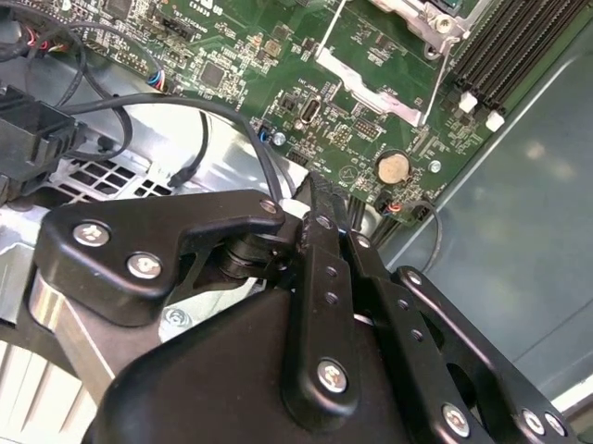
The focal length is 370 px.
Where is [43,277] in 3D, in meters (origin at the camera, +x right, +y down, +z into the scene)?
(-0.047, 0.011, 0.068)

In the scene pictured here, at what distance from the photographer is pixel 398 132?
0.226 metres

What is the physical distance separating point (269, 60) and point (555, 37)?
15.6 cm

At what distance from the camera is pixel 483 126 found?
0.223 meters

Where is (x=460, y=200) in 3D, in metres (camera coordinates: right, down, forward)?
(0.102, -0.012, 0.227)

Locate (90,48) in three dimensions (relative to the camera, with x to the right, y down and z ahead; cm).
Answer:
(-11.6, -9.7, 20.6)

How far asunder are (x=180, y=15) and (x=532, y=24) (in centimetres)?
18.9

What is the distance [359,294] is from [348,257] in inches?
0.68

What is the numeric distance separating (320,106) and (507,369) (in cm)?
16.8

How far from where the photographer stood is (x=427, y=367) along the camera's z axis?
2.97 inches

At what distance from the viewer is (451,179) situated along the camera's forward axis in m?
0.242

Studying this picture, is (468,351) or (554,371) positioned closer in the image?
(468,351)

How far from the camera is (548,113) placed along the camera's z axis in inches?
7.61

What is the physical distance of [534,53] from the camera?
200 mm

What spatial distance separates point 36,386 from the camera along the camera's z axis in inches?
14.53

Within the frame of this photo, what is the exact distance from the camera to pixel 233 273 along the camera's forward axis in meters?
0.110

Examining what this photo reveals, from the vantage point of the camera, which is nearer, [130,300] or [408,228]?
[130,300]

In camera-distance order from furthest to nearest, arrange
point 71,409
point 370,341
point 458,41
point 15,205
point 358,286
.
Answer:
point 71,409
point 458,41
point 15,205
point 358,286
point 370,341

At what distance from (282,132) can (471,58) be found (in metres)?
0.114

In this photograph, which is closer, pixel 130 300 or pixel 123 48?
pixel 130 300

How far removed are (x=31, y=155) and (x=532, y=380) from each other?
219mm

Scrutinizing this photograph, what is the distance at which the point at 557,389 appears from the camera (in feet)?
0.395

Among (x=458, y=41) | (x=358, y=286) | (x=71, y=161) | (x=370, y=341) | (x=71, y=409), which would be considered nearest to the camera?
(x=370, y=341)
